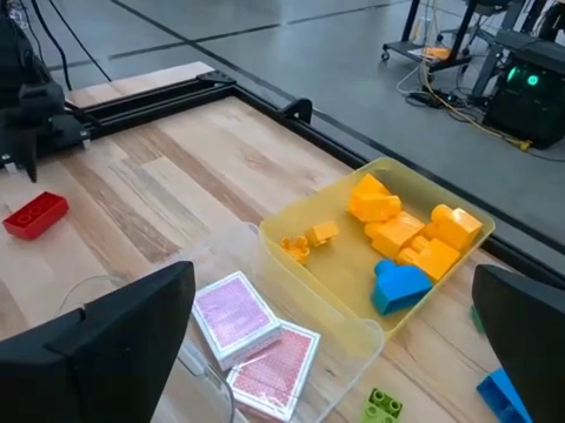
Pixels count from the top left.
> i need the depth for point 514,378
0.087 m
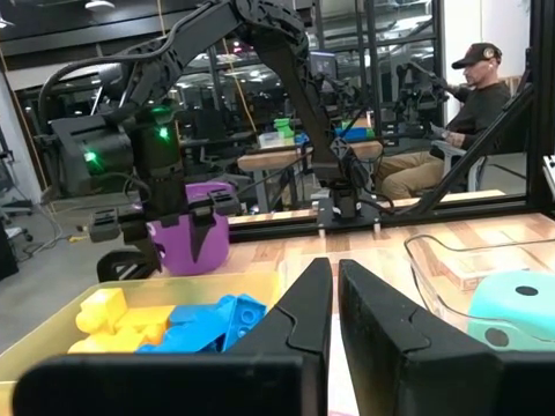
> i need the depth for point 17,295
2.988 m
